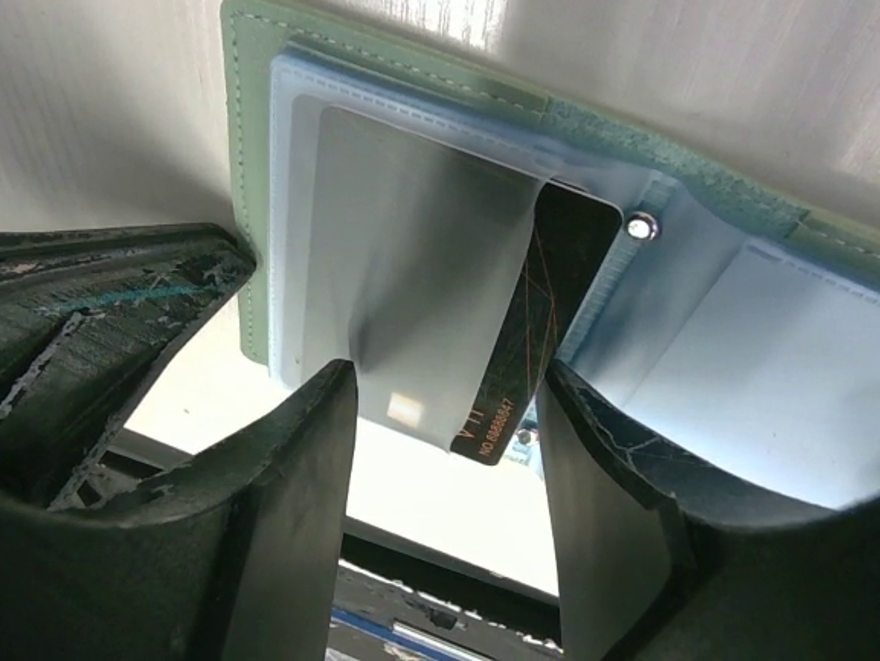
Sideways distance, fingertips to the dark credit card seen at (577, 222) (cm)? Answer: 2.4 centimetres to the right
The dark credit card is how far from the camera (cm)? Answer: Around 11.6 centimetres
